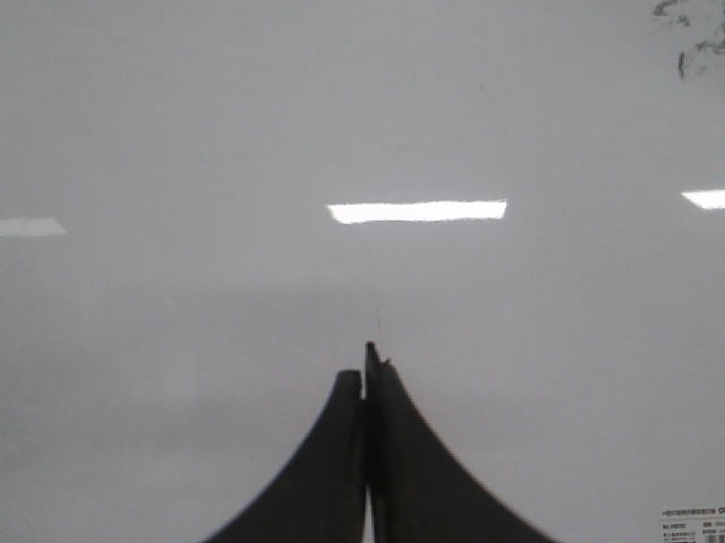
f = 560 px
Query: Looking at this photo, what's the depth of the point at x=416, y=255?
Result: 11.8 in.
Query: Let me know the depth of the point at x=660, y=113.
Result: 12.0 in.
Query: Estimate how far from the lens the point at x=704, y=480 is.
Result: 11.2 in.
Query: If I'm looking through this camera, how far away is the point at x=288, y=32?
Result: 12.3 in.
